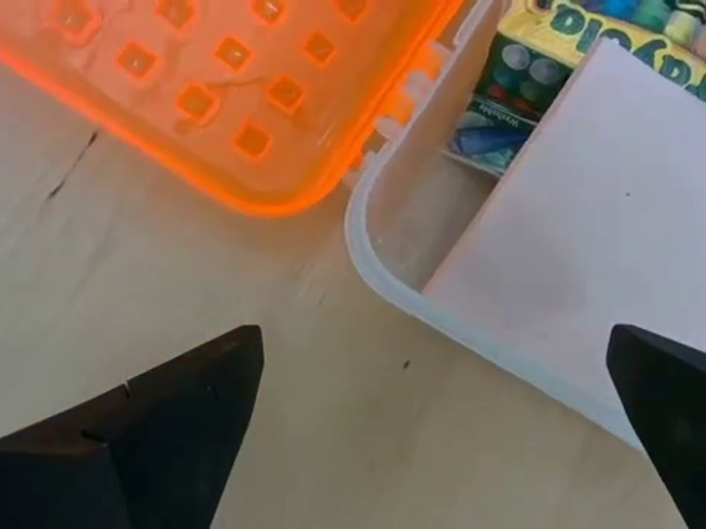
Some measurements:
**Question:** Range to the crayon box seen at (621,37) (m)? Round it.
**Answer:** 0.12 metres

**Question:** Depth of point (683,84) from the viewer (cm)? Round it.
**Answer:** 11 centimetres

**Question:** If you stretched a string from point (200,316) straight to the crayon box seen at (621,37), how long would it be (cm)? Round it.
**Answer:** 13 centimetres

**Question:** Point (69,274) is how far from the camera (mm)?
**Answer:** 124 millimetres

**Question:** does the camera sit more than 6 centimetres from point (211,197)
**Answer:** yep

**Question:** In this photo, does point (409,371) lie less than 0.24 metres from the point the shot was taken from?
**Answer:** yep

